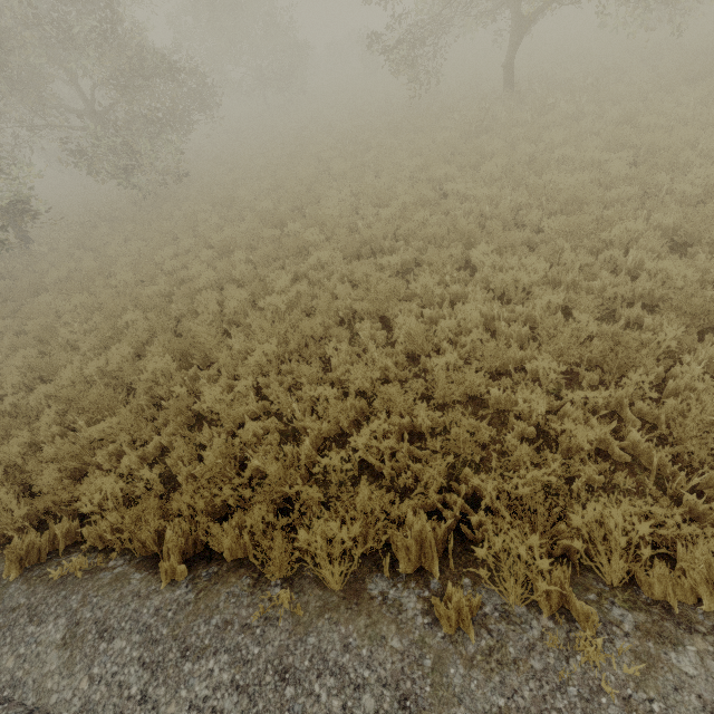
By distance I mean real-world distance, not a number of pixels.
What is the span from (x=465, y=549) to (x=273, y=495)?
7.77 feet

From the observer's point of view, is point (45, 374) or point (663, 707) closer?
point (663, 707)

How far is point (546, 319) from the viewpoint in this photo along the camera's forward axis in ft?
17.4

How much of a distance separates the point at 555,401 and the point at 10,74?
61.3 ft

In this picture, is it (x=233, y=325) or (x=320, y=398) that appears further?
(x=233, y=325)

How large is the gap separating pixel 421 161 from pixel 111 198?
16983mm

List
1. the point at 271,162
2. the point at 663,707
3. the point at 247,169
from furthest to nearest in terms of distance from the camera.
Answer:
the point at 247,169
the point at 271,162
the point at 663,707

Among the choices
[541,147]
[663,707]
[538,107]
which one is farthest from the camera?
[538,107]

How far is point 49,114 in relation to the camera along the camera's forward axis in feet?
53.2

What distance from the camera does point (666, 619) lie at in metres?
2.73

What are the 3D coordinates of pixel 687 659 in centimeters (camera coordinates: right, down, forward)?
(232, 212, 250)

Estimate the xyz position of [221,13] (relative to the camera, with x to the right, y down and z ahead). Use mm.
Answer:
(-8140, -20600, 21438)

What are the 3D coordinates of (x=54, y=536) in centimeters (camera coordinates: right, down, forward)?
(-408, 241, 481)

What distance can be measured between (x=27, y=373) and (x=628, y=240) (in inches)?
475

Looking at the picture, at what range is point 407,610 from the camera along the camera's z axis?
3143mm

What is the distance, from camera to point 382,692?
8.98ft

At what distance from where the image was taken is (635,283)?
558 centimetres

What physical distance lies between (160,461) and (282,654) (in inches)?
147

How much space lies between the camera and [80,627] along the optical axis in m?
3.63

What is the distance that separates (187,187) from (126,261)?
760 cm

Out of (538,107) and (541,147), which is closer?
(541,147)

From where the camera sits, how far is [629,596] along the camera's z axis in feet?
9.68

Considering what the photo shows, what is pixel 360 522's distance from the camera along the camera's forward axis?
140 inches
